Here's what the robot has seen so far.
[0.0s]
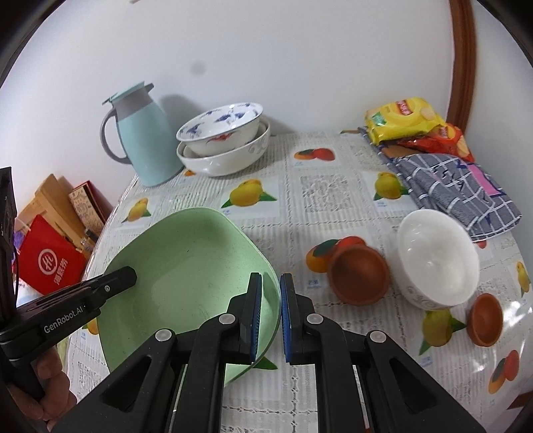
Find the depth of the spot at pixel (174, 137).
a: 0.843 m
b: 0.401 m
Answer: b
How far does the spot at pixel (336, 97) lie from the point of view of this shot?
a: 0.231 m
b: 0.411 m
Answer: b
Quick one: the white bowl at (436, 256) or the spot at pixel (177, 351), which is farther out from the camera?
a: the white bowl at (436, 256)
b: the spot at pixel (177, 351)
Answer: a
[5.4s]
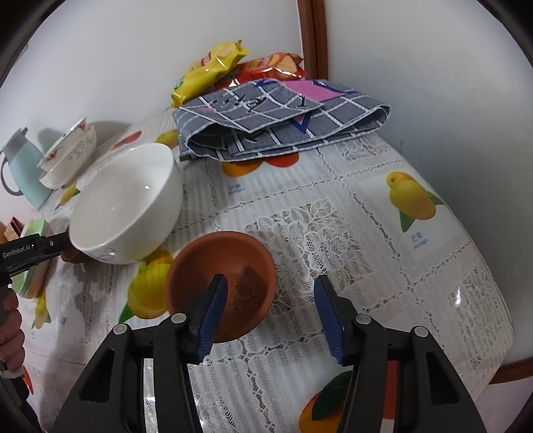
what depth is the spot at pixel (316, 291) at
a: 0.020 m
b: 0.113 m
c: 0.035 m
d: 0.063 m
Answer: b
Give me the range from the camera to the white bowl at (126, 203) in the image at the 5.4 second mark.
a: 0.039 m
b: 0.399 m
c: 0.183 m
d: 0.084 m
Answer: c
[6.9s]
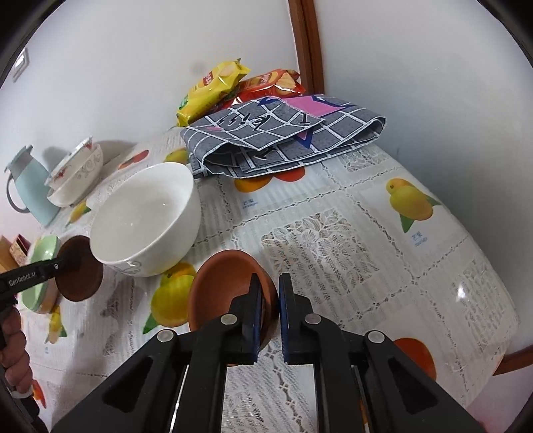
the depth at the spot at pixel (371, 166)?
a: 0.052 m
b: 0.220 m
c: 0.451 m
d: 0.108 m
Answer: b
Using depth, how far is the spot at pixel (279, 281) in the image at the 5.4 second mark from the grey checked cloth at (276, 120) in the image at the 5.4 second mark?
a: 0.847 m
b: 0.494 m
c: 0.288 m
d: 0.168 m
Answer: d
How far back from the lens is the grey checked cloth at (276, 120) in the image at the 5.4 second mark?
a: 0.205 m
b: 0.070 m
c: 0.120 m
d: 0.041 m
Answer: a
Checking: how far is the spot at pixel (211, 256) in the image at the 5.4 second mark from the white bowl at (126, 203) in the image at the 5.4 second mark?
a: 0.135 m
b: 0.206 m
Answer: a
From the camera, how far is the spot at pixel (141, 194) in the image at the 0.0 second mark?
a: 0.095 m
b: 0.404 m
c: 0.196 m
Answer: b
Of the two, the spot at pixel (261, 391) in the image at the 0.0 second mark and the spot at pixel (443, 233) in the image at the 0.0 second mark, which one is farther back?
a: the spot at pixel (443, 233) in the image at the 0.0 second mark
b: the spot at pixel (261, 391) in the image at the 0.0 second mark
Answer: a
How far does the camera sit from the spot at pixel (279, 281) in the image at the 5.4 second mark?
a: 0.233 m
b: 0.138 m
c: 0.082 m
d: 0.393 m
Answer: b
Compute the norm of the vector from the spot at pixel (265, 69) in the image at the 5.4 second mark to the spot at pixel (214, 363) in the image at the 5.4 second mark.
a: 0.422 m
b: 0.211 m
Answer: a
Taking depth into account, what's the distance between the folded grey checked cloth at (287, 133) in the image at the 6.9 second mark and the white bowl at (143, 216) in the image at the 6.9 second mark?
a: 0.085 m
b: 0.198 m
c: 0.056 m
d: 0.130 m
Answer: b
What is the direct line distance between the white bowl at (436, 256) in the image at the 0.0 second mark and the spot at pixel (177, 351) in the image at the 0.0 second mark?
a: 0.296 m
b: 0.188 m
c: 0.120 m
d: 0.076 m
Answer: a
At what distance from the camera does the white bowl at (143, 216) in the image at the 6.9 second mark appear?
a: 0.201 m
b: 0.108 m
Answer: a
